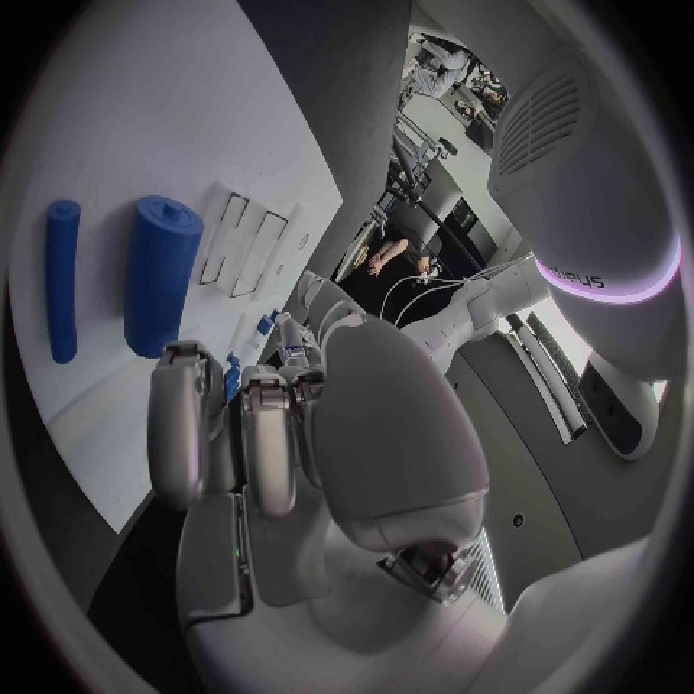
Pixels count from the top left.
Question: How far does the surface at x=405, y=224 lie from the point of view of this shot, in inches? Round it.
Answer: 63 inches or so.

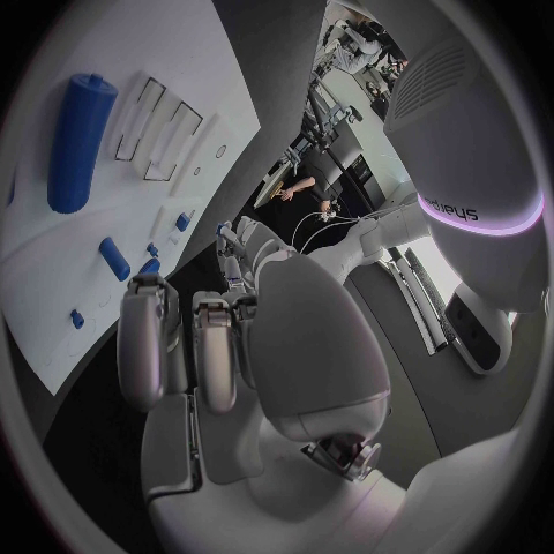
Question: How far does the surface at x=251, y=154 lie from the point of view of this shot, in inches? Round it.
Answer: 15 inches or so.

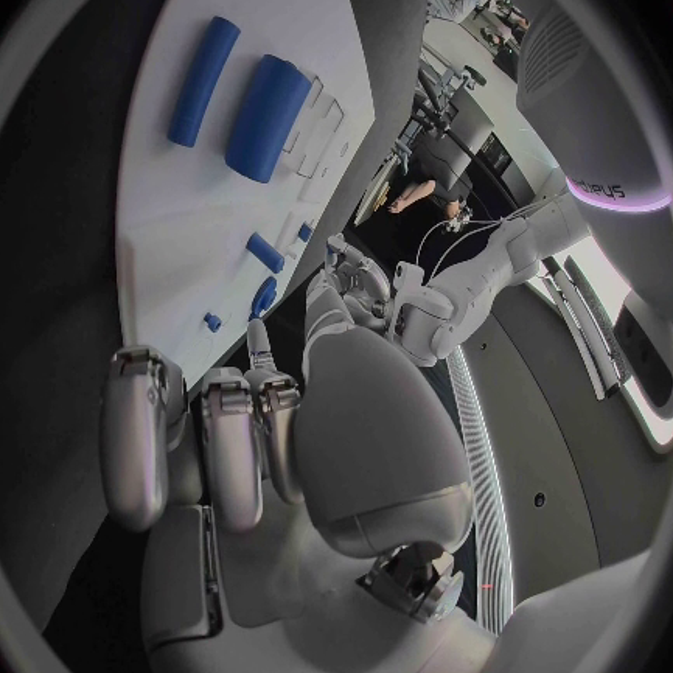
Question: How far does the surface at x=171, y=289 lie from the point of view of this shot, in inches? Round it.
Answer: 4 inches or so.

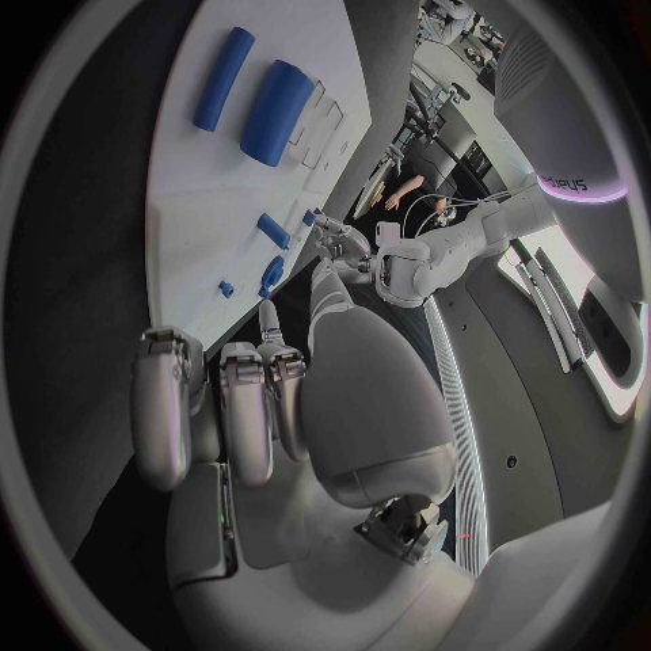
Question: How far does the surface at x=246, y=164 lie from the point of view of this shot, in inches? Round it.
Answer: 5 inches or so.

